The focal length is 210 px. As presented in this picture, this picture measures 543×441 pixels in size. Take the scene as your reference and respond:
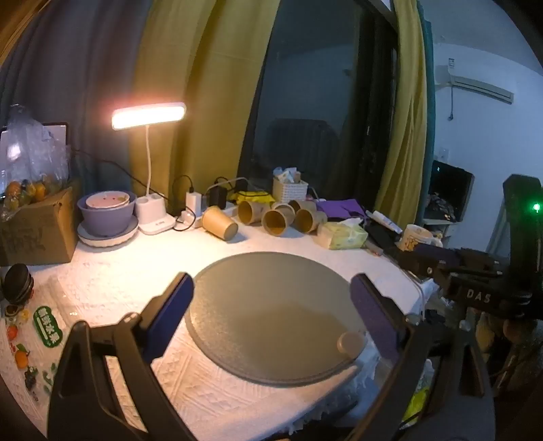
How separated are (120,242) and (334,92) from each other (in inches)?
44.60

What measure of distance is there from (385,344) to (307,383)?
0.622ft

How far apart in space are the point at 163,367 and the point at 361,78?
153.6 centimetres

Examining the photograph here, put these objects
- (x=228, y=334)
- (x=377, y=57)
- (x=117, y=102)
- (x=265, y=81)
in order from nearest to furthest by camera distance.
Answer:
1. (x=228, y=334)
2. (x=117, y=102)
3. (x=265, y=81)
4. (x=377, y=57)

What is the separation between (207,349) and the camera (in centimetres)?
22.5

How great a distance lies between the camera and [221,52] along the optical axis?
0.42 metres

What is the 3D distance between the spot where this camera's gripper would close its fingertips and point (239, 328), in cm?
19.2

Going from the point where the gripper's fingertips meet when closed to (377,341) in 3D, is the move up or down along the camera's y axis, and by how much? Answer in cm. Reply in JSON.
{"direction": "down", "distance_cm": 2.5}

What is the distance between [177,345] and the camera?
0.721 feet

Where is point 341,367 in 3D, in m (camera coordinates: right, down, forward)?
(0.096, 0.200, 0.216)

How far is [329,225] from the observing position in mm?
560

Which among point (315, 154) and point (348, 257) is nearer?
point (348, 257)

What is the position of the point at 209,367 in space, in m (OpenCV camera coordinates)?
(-0.074, 0.183, 0.201)

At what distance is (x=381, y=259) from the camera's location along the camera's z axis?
0.51 meters

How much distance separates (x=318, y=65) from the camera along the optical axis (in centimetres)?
77.9

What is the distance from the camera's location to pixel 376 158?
3.662 ft

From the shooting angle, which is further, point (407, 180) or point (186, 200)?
point (407, 180)

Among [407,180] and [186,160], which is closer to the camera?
[186,160]

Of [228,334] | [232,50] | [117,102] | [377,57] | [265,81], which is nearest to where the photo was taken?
[228,334]

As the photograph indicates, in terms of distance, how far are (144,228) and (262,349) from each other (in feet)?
1.37

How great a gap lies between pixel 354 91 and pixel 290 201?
907 millimetres

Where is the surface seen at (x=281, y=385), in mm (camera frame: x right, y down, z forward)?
(15, 200, 191)

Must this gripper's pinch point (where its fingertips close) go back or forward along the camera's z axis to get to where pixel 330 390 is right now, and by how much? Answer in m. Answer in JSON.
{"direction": "forward", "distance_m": 0.054}

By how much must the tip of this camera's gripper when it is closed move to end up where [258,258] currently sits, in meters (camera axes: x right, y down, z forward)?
(-0.024, 0.051, 0.325)

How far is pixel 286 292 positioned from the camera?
0.36 metres

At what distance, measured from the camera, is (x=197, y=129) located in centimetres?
51.6

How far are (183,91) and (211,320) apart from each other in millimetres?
521
